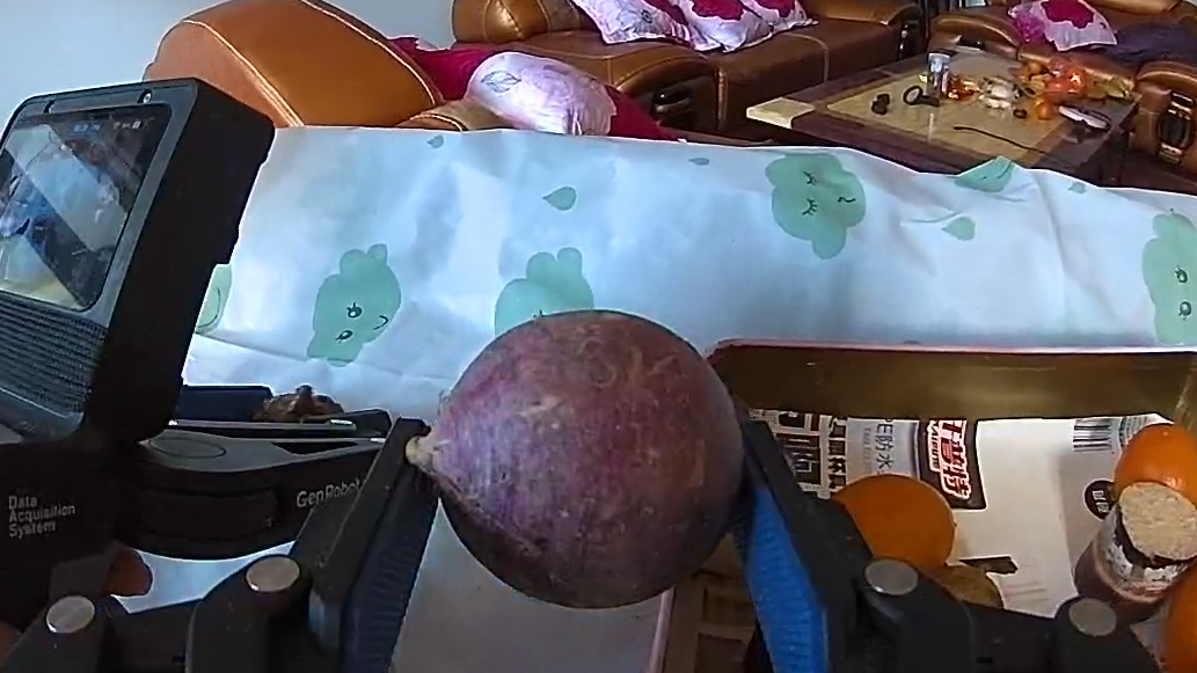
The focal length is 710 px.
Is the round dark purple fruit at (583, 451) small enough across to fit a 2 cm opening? no
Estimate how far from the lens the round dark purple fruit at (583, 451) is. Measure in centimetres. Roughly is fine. 9 cm
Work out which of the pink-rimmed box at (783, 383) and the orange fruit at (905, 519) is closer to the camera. the orange fruit
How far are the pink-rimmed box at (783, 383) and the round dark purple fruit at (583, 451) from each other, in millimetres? 147 mm
